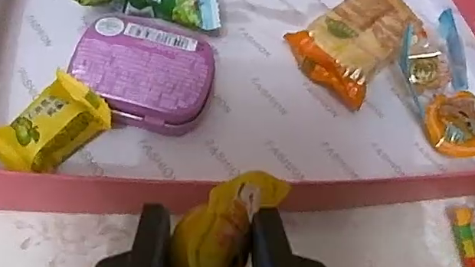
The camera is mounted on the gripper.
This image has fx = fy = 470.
If the orange cracker packet @ (346, 34) and the orange jelly cup traded places, would the orange cracker packet @ (346, 34) then be on the left or right of the orange jelly cup in the photo? -> right
Suppose a pointer is wrongly resting on the orange cracker packet @ (346, 34) instead of the orange jelly cup. To fix it, should it slide left or right in the picture? -> right
With a depth crop keeping only points farther than some threshold, which of the orange jelly cup or the round yellow snack packet @ (216, 256) could be kept while the other is removed? -> the orange jelly cup
For someone facing the lens head-on, which arm, right or left, would have to reach across their body to touch the purple tin @ (143, 74)? -> left
